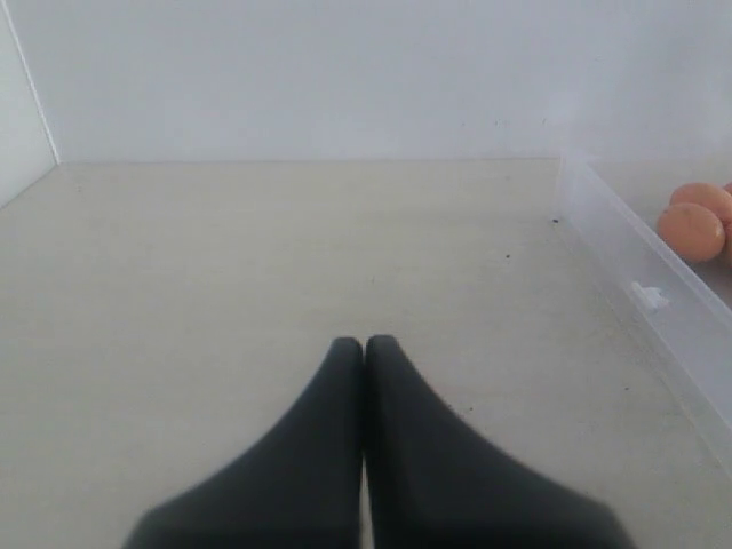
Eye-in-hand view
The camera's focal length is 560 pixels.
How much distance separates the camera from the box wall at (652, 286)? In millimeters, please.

284mm

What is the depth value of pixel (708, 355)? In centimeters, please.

24.6cm

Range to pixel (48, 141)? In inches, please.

19.2in

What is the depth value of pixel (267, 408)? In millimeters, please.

252mm

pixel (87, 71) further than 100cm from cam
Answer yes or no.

No

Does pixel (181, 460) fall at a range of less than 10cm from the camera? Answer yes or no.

No

